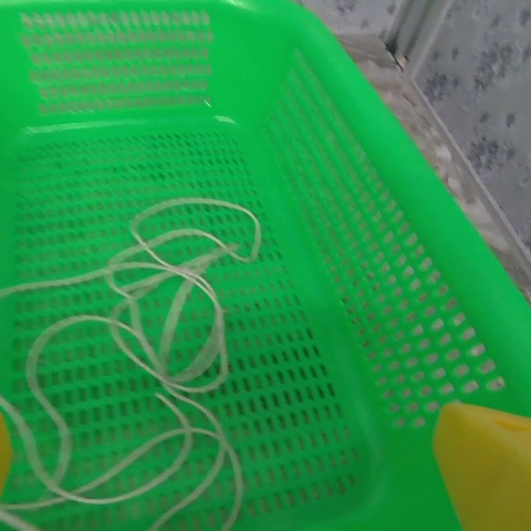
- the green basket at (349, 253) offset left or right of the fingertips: Right: 77 mm.
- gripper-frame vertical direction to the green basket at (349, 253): Down.
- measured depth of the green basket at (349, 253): 253 mm.
